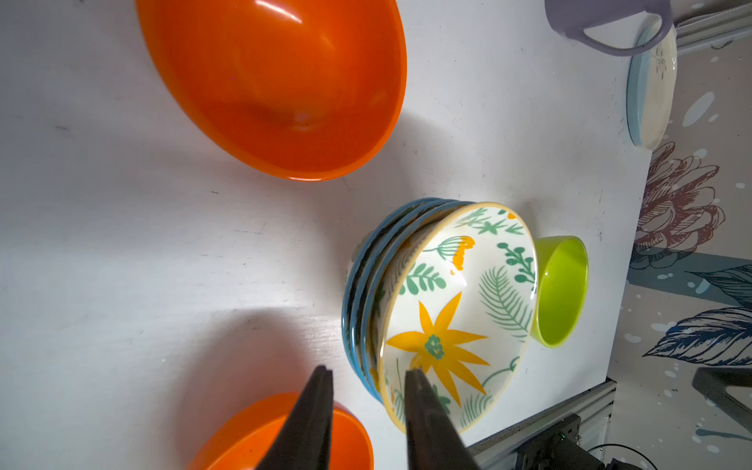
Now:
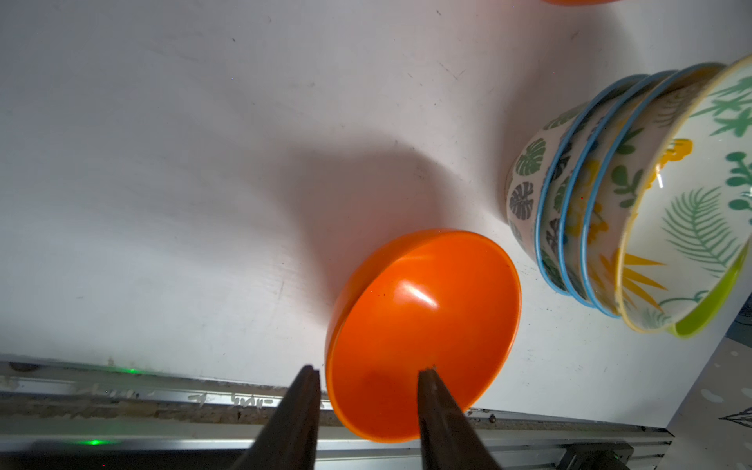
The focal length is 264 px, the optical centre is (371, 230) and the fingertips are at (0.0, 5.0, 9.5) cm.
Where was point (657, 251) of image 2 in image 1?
[481, 325]
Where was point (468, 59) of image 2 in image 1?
[265, 213]
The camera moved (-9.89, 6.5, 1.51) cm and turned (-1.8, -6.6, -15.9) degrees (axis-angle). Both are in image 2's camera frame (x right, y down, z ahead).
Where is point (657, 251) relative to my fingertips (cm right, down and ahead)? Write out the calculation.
Match in image 1: (481, 325)
Lens distortion: small
Corrected for the turn = (481, 325) rotated by (1.8, 6.6, 15.9) degrees = (485, 352)
Shift in x = 485 - 657 = -172 px
Pixels from centre = 485 - 371 = 114 px
Depth = (focal length * move right - pixels from centre * move ahead) / shift = (264 * (-9.89) - 114 * 1.51) / (-172) = (-2610.96 - 172.14) / (-172) = -2783.1 / (-172) = 16.2 cm
Right of the camera = (x - centre x) * depth / focal length = (657 - 371) * 16.2 / 264 = 17.6 cm
Down from the camera = (y - centre y) * depth / focal length = (251 - 230) * 16.2 / 264 = 1.3 cm
Offset = (right, down, depth) - fingertips = (17.6, 1.3, 16.2) - (0.0, 5.0, 9.5) = (17.6, -3.7, 6.7) cm
Is that point where the fingertips would close? no
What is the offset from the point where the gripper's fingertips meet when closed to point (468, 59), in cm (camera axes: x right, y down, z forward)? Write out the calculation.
Match in image 1: (265, 213)
Lens distortion: small
Corrected for the turn = (265, 213) rotated by (1.8, 6.6, 15.9) degrees = (308, 182)
Shift in x = 308 - 468 = -160 px
Pixels from centre = 308 - 371 = -63 px
Depth = (focal length * move right - pixels from centre * move ahead) / shift = (264 * (-9.89) - (-63) * 1.51) / (-160) = (-2610.96 - (-95.13)) / (-160) = -2515.83 / (-160) = 15.7 cm
Right of the camera: about 5.8 cm
Down from the camera: about -9.5 cm
Offset = (right, down, depth) - fingertips = (5.8, -9.5, 15.7) - (0.0, 5.0, 9.5) = (5.8, -14.5, 6.2) cm
Is that point where the fingertips would close? no
